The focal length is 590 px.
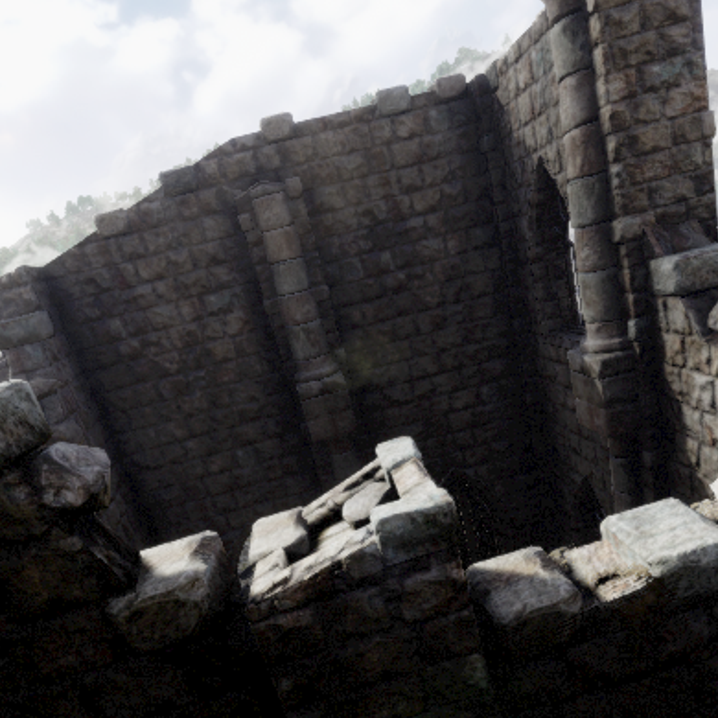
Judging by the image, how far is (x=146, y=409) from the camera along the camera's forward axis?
12.7m

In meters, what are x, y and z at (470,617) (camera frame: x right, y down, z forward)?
(0.68, 1.58, 3.41)

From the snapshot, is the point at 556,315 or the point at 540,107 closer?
the point at 540,107

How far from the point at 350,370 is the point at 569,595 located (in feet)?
31.0

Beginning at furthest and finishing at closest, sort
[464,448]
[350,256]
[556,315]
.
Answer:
[464,448], [350,256], [556,315]

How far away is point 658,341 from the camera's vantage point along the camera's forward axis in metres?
8.09

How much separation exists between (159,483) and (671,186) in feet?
36.4

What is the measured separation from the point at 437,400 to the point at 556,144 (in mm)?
5680

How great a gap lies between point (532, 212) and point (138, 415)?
8.96 metres

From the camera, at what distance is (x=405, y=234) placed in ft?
41.8

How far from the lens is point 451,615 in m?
3.39

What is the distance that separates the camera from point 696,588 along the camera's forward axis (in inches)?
154

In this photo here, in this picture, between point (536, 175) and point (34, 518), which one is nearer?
point (34, 518)

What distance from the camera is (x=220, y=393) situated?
1284 cm

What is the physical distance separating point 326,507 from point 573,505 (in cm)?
979

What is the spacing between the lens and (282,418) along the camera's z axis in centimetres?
1307

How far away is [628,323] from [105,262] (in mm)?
9687

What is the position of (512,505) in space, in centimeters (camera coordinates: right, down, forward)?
(374, 355, 1388)

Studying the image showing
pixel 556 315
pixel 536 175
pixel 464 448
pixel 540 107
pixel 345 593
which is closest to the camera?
pixel 345 593

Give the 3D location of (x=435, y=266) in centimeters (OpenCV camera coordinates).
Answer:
(162, -192, 1288)

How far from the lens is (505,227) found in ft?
41.1

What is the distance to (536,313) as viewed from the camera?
40.0ft

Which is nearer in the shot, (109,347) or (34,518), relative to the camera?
(34,518)
